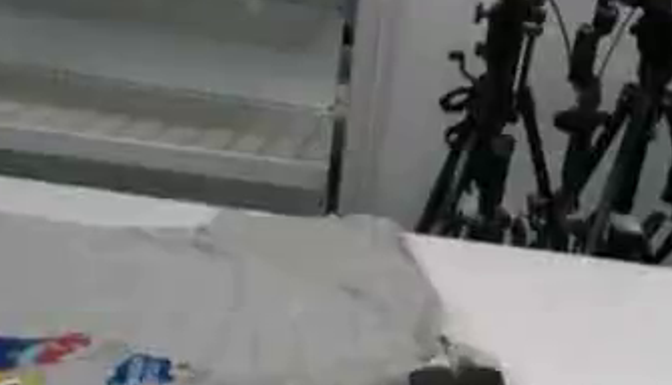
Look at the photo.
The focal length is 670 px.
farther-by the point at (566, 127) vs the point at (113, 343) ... 619 mm
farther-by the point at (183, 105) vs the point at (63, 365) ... 920 mm
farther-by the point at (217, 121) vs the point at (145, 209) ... 589 mm
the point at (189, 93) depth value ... 1414 mm
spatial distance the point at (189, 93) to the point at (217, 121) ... 195 mm
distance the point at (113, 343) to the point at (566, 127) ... 830 mm
